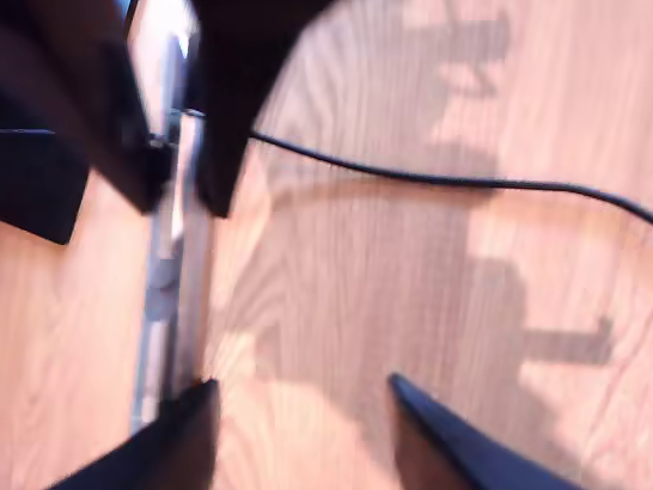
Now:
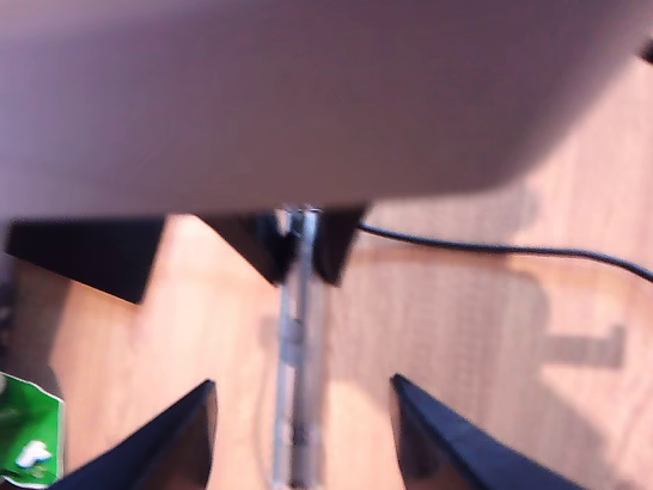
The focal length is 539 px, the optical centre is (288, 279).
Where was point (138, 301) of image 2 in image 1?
[64, 242]
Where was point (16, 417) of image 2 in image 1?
out of view
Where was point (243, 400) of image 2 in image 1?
hidden
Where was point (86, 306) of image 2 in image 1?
[5, 247]
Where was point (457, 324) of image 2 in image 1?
[423, 269]
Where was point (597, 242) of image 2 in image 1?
[586, 174]
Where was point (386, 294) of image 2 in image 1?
[345, 235]
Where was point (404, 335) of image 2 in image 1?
[364, 281]
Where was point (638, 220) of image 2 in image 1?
[634, 149]
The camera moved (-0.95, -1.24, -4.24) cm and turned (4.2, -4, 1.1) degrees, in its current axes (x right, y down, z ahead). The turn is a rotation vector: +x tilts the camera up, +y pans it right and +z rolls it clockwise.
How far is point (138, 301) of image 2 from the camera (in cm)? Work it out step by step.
In image 1: (64, 242)
Lens distortion: small
With the camera's turn undone = (64, 242) rotated by (-4.2, 4, -1.1) degrees = (107, 286)
Shift in x = 107 - 138 = -31 px
Pixels from centre = 107 - 288 = -181 px
Depth = (focal length * move right - pixels from centre * move ahead) / shift = (539 * (-0.95) - (-181) * (-4.24)) / (-31) = (-512.05 - 767.44) / (-31) = -1279.49 / (-31) = 41.3 cm
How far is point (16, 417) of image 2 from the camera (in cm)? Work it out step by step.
In image 1: out of view, so can't triangulate
Estimated depth ≈ 46.2 cm
